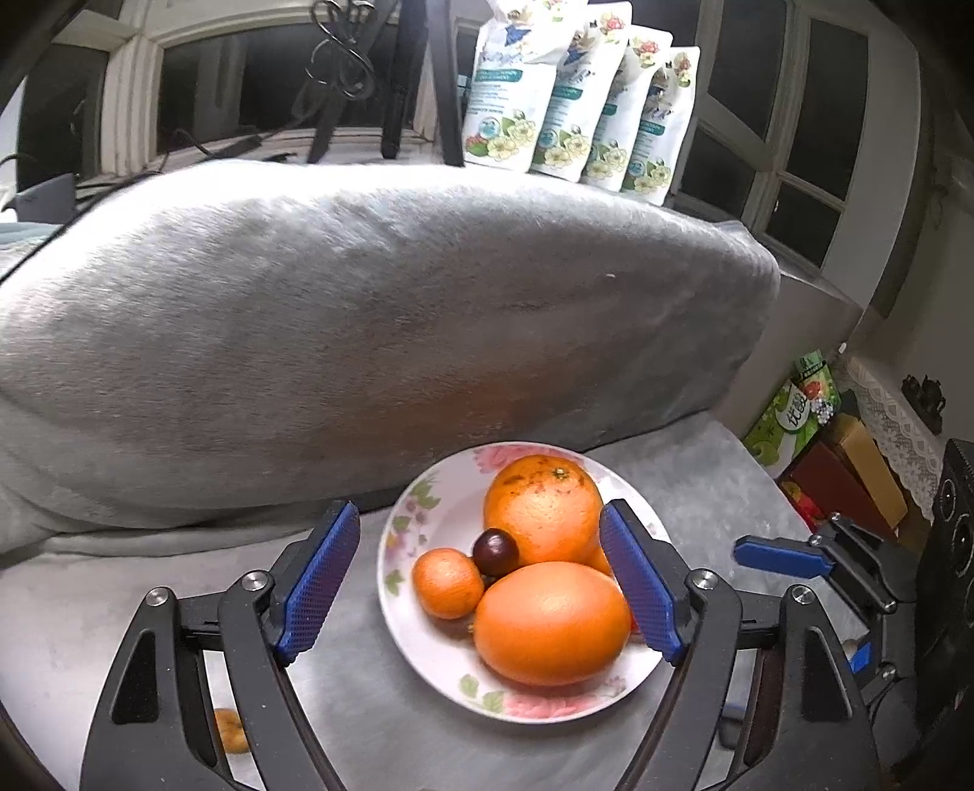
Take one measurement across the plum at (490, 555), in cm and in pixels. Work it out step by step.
True span ≈ 2.3 cm
Opposite edges: (476, 565), (515, 540)
Span in pixels = sqrt((515 - 476)^2 + (565 - 540)^2) = 46 px
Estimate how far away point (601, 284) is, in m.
0.187
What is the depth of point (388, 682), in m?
0.151
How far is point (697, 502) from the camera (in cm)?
27.3
